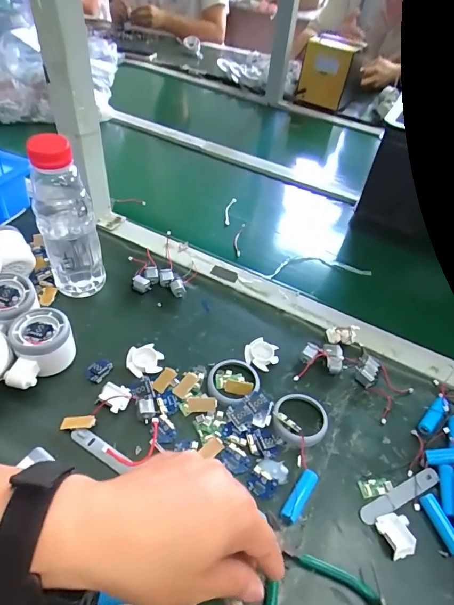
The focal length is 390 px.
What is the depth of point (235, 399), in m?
0.430
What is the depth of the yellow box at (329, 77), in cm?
107.7
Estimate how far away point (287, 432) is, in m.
0.407
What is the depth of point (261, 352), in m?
0.465
